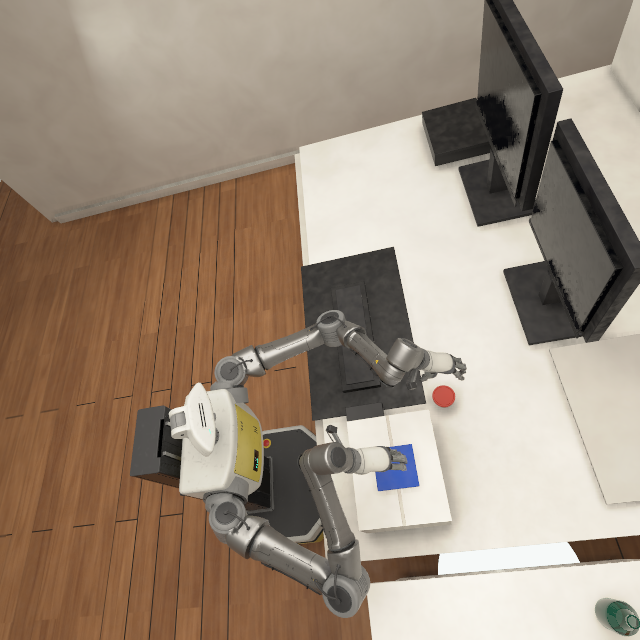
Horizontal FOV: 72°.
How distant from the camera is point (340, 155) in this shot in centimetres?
236.1

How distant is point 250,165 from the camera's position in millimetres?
3534

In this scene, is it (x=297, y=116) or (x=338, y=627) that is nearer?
(x=338, y=627)

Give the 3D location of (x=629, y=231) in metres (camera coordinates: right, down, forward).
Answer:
(0.769, -0.220, 1.097)

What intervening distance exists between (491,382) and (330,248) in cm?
93.6

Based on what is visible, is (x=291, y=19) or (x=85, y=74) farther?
(x=85, y=74)

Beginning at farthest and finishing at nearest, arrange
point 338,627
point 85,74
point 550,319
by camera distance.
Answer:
1. point 85,74
2. point 338,627
3. point 550,319

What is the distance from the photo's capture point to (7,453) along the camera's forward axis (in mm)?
2918

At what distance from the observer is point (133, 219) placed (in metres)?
3.700

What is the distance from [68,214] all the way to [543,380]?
390.0 centimetres

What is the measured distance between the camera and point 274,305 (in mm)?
2946

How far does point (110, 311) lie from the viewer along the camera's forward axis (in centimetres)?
328.1

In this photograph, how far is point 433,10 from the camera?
267.3 cm

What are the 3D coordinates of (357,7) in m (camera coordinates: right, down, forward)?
(0.223, -1.858, 2.625)

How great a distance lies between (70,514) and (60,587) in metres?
0.372

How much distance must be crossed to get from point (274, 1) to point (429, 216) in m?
1.659

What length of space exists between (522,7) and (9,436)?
429.7 centimetres

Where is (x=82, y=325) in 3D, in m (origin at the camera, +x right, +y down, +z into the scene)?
(-1.768, 0.041, 3.285)

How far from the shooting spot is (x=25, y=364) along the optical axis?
127.69 inches

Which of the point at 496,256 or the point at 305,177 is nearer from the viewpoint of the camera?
the point at 496,256

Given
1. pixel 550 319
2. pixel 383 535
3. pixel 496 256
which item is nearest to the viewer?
pixel 383 535

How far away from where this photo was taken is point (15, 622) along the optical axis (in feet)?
7.860

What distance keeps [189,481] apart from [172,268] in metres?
2.318
